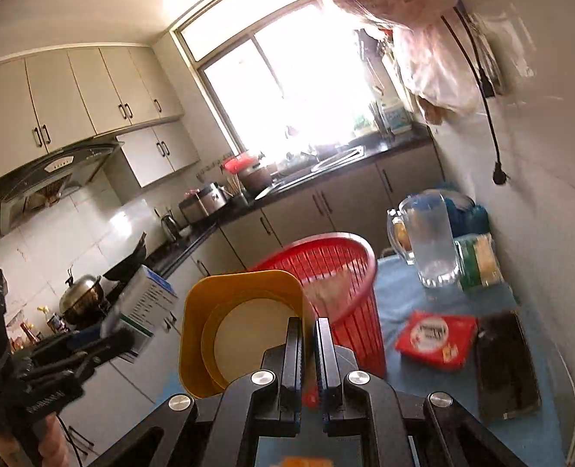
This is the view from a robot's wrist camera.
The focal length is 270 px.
Query: Report the depth value at the yellow cup located at [239, 325]. (Unit: centimetres) Reply in plain English.
Result: In camera coordinates, the yellow cup located at [239, 325] has a depth of 14.7 centimeters.
Query: What's the camera's distance to the basket located at [343, 277] (centimetres)? Reply in plain English.
Result: Relative to the camera, the basket located at [343, 277] sits at a depth of 34.1 centimeters.
Query: Please report the distance between the lens and the black phone located at [505, 364]. (Unit: centimetres) Reply in plain English.
Result: The black phone located at [505, 364] sits 21.1 centimeters from the camera.
Query: Which lies at the greater depth: the red packet located at [436, 338] or the snack pack located at [479, 265]? Reply in plain English.
Result: As for the red packet located at [436, 338] and the snack pack located at [479, 265], the farther away is the snack pack.
